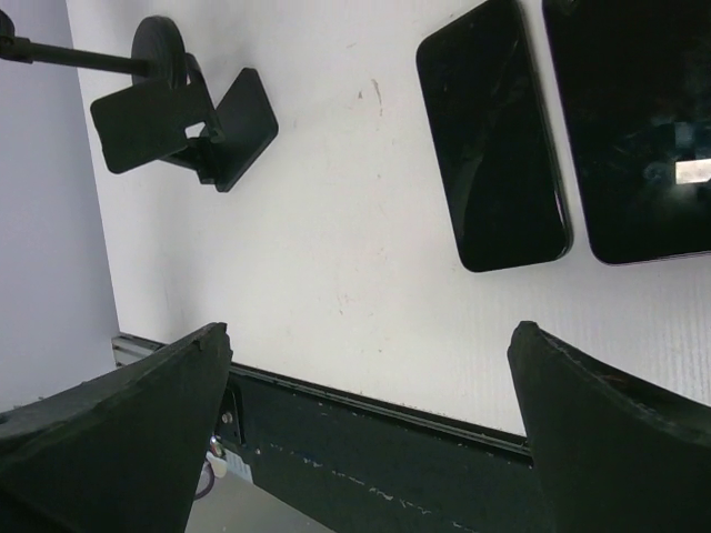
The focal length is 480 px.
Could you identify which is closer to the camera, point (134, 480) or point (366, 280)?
point (134, 480)

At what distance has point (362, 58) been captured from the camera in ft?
1.12

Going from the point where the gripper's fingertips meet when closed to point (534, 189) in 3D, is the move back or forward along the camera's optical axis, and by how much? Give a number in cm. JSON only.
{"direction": "forward", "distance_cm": 10.8}

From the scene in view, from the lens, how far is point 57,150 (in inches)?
30.32

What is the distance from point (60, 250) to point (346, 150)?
0.61m

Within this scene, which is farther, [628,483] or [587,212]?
[587,212]

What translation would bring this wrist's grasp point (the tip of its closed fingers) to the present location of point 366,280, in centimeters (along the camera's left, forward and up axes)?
(-0.3, 22.2, 0.8)

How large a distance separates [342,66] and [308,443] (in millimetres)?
337

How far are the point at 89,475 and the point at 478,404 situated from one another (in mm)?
281

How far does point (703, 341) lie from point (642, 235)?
0.186ft

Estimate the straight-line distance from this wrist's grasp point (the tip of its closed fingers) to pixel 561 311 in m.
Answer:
0.16

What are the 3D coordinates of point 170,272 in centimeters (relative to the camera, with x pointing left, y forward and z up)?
(23.8, 62.8, -0.8)

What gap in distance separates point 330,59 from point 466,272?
0.634ft

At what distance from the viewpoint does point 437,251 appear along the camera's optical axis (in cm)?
31.8

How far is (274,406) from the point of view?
0.49m

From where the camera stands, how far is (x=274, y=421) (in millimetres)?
497

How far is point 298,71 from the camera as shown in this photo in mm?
393

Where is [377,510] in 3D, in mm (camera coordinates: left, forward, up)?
(-19, 402, -207)

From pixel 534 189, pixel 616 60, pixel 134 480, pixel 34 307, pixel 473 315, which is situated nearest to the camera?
pixel 134 480

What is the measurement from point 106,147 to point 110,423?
0.38m

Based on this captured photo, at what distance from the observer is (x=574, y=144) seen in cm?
23.9

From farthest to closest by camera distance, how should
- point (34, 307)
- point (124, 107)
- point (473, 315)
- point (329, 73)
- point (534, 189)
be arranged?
point (34, 307) > point (124, 107) > point (329, 73) > point (473, 315) > point (534, 189)

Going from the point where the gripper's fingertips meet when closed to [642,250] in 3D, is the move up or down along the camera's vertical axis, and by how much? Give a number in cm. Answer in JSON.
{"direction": "up", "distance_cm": 2.7}

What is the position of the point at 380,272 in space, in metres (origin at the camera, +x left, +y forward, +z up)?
(-0.019, 0.360, -0.005)

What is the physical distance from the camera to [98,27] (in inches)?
26.72

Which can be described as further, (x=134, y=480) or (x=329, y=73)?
(x=329, y=73)

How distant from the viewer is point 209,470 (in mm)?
632
